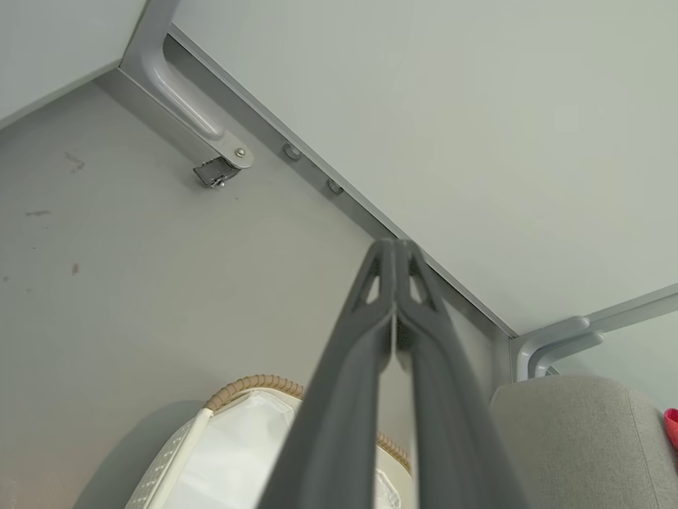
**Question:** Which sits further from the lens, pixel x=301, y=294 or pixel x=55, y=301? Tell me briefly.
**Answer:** For pixel x=55, y=301 versus pixel x=301, y=294, the deeper object is pixel x=301, y=294.

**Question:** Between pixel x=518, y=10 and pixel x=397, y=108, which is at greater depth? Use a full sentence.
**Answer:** Comparing pixel x=518, y=10 with pixel x=397, y=108, the object at greater depth is pixel x=397, y=108.

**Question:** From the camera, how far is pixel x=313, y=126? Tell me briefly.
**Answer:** The image puts pixel x=313, y=126 at a depth of 67.4 cm.

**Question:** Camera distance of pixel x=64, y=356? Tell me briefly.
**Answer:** Pixel x=64, y=356 lies at roughly 44.2 cm from the camera.

